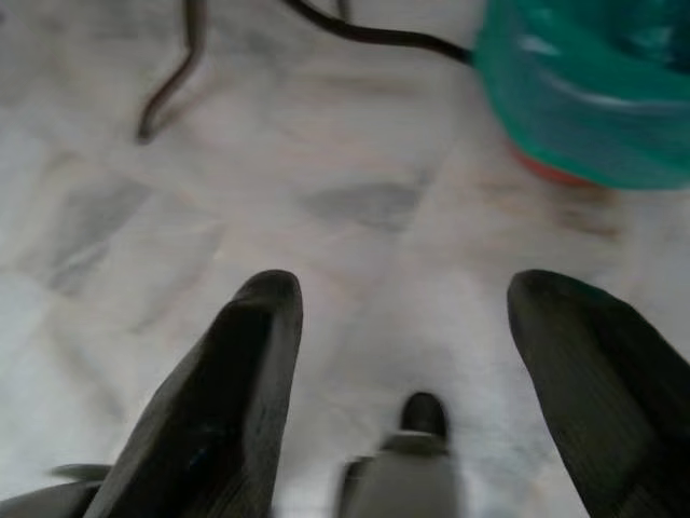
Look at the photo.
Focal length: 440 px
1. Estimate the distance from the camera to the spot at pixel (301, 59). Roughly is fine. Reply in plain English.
Approximately 82 centimeters.
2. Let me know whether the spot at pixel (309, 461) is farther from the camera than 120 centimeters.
no
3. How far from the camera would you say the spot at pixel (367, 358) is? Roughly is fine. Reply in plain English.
Depth: 65 centimeters.
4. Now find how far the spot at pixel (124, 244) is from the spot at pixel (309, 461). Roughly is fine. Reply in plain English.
Around 51 centimeters.
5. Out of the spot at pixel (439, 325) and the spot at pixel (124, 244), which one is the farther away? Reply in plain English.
the spot at pixel (124, 244)
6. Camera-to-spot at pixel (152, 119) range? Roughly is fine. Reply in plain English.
78 centimeters, roughly.
